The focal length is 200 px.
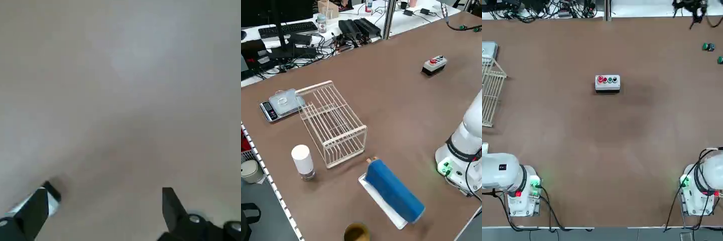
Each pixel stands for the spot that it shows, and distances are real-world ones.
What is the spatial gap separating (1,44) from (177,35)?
1.504 ft

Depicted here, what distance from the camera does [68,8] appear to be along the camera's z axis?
486mm

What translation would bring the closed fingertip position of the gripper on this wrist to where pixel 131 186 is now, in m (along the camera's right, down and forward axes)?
(0.042, 0.138, 0.412)

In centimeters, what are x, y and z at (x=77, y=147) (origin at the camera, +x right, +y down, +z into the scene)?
(-12.0, 7.8, 55.0)

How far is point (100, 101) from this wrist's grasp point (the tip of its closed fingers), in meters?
0.388

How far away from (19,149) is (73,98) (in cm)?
21.8

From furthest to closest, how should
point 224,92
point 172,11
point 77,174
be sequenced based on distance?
point 77,174
point 224,92
point 172,11

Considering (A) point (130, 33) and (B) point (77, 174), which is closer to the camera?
(A) point (130, 33)

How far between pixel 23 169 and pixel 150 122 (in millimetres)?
393

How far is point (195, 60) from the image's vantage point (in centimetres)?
50.3

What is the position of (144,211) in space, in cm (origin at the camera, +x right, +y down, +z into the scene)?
(7.3, 27.4, 58.1)

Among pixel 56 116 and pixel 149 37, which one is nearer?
pixel 149 37

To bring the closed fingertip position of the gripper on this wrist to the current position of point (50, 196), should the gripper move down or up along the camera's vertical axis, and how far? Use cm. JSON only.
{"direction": "down", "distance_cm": 15.7}

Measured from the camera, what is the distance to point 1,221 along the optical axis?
9.6 cm

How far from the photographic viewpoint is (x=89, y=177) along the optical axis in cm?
56.5

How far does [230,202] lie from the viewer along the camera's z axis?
22.47 inches

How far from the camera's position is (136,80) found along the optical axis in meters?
0.514

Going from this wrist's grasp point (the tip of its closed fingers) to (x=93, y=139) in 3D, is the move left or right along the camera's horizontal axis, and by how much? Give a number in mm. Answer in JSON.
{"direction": "left", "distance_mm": 65}

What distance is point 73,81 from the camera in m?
0.517

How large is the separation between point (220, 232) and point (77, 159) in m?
0.497

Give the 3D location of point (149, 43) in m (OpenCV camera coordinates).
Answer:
(0.075, -0.197, 0.498)

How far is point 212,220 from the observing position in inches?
22.92

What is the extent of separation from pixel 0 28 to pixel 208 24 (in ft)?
1.744

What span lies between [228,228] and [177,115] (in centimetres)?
45.6

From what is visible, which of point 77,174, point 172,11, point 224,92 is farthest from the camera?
point 77,174

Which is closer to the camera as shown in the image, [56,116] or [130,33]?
[130,33]

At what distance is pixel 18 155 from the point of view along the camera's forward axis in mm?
556
